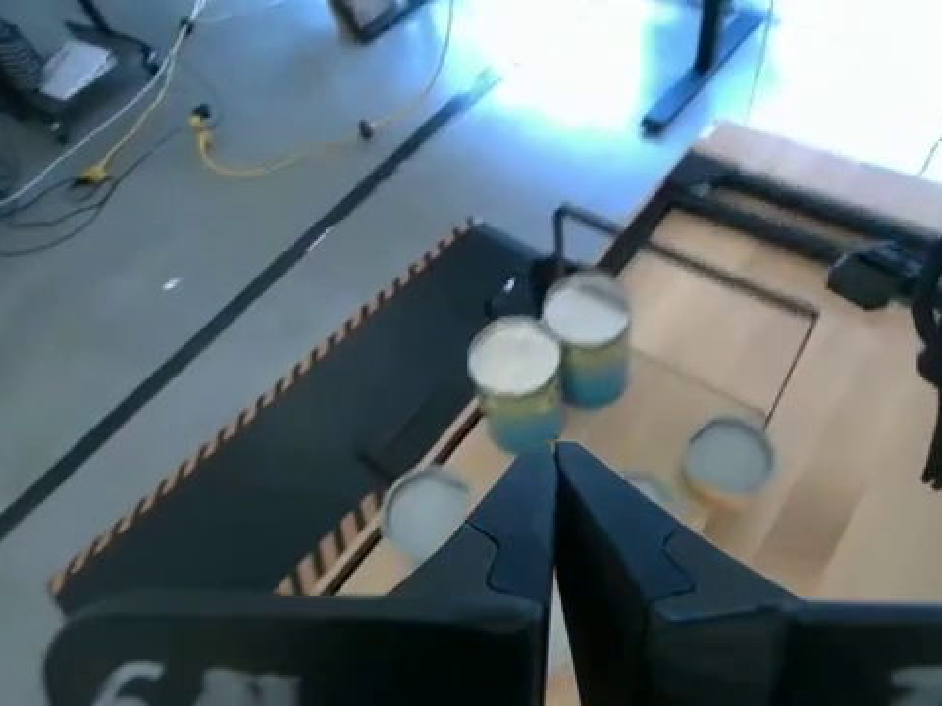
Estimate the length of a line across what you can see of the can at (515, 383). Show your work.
Real size ≈ 5.9 cm
Endpoints: (475, 386), (557, 381)
Apparent size = √((557 − 475)² + (386 − 381)²) = 82 px
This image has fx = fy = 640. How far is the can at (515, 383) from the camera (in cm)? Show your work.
Depth = focal length × real size / apparent size = 640 × 5.9 / 82 = 46.0 cm
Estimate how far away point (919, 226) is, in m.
0.64
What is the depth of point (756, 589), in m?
0.06
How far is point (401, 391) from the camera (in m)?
1.65
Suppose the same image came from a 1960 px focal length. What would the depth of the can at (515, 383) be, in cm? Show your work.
Depth = focal length × real size / apparent size = 1960 × 5.9 / 82 = 141.0 cm
